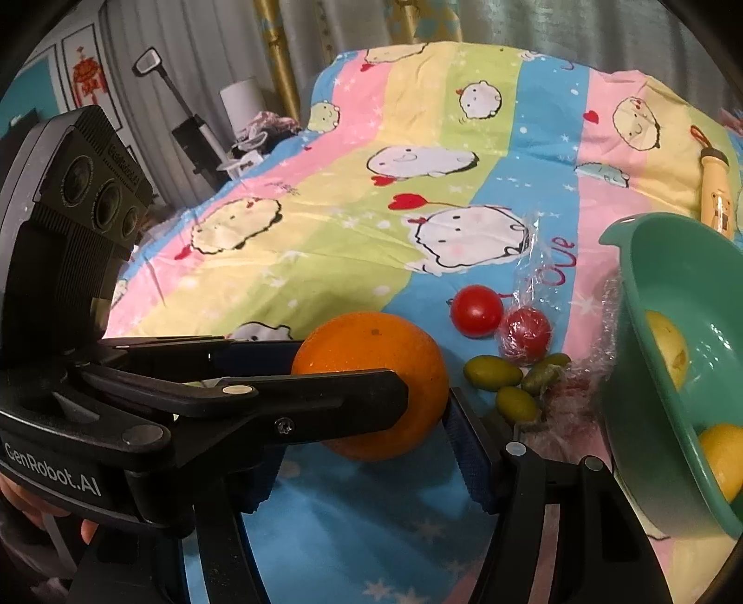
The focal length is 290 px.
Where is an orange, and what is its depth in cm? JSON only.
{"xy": [372, 353], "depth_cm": 9.9}
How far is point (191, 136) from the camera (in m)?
0.928
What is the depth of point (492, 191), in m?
0.284
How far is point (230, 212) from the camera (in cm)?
36.8
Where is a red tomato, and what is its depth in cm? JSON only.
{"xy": [477, 310], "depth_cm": 15.7}
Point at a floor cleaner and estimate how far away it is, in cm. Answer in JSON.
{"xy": [195, 130], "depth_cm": 92.1}
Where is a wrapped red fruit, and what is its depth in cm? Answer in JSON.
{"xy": [527, 333], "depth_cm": 13.5}
